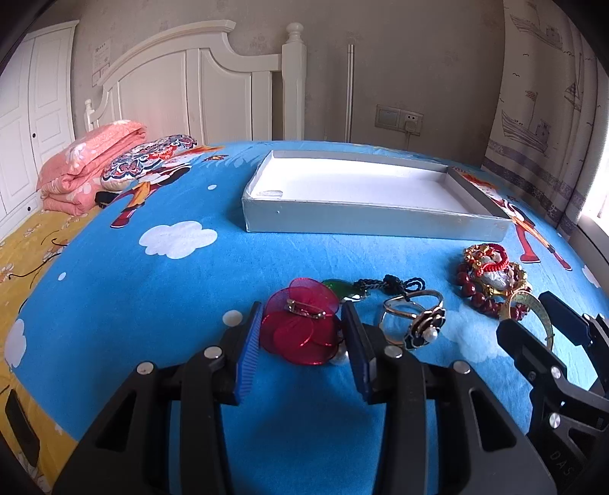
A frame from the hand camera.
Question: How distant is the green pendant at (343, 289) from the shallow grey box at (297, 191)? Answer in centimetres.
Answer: 15 centimetres

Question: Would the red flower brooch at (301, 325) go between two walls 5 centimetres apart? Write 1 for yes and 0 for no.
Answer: 1

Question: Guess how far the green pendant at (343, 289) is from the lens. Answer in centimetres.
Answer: 15 centimetres

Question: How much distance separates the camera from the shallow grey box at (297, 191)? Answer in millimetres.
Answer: 262 millimetres

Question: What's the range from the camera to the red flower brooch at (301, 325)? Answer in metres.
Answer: 0.11 metres

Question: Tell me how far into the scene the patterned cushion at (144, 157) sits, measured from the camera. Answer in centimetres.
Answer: 55 centimetres

